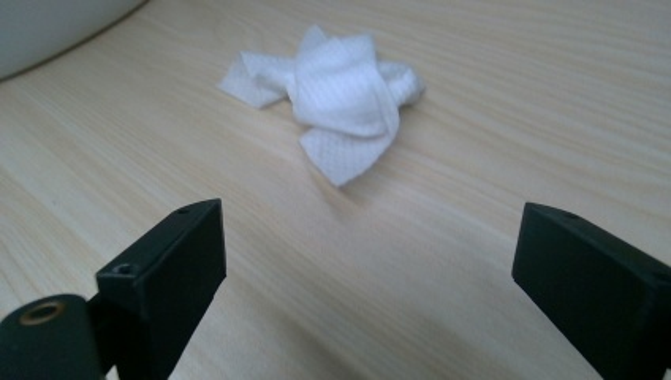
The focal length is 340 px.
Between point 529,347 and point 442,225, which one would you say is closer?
point 529,347

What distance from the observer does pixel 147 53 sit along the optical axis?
209 mm

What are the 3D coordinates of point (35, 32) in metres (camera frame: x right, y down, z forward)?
(-0.169, -0.090, 0.193)

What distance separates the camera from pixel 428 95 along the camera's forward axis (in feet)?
0.592

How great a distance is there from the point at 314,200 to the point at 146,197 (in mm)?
76

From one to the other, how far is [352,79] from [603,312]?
0.121m

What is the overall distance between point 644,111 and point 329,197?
0.163 metres

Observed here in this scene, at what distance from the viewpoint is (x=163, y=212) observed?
150mm

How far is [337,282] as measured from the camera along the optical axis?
0.433ft

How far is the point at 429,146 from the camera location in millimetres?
163

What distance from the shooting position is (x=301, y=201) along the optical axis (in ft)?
0.494

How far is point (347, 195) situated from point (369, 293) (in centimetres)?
4.3

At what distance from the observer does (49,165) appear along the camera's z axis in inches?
6.54

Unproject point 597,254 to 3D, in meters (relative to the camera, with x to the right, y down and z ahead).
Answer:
(0.052, 0.012, 0.067)

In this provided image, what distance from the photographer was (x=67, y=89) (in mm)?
194

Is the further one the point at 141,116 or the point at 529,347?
the point at 141,116

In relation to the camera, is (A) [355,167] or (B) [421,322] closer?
(B) [421,322]
